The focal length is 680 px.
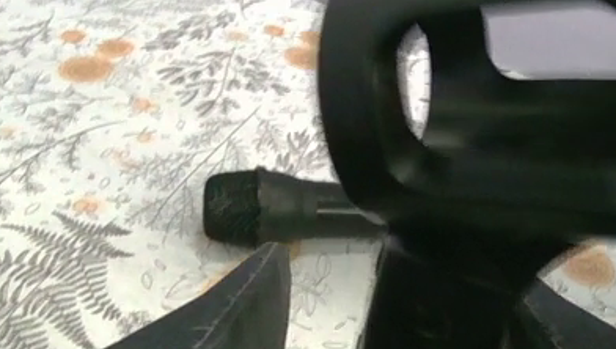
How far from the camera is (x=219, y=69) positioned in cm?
57.6

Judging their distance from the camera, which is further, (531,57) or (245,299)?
(531,57)

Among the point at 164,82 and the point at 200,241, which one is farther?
the point at 164,82

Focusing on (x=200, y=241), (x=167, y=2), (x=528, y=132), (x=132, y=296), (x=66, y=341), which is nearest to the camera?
(x=528, y=132)

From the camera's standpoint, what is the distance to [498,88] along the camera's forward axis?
84 mm

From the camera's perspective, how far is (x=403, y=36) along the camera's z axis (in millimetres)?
78

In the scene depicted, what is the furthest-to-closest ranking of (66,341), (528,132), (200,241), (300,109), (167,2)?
1. (167,2)
2. (300,109)
3. (200,241)
4. (66,341)
5. (528,132)

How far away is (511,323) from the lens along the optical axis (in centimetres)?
10.0

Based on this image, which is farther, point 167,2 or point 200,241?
point 167,2

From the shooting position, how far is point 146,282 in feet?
1.277

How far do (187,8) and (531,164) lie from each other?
0.617 metres

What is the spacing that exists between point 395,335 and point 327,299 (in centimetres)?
29.4

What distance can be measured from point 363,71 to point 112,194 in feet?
1.270

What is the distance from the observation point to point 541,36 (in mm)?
683

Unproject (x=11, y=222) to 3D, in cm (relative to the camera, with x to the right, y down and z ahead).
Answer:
(-16.9, 2.8, 41.5)

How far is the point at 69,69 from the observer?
551mm

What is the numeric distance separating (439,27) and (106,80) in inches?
19.56

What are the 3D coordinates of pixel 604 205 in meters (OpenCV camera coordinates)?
(0.031, 0.003, 0.067)

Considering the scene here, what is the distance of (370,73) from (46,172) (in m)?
0.412

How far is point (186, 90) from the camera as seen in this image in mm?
545

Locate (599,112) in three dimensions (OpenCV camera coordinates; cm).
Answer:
(3.3, -0.7, 7.3)

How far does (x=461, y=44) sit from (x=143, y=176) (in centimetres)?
39.5

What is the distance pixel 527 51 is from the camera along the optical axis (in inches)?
27.47
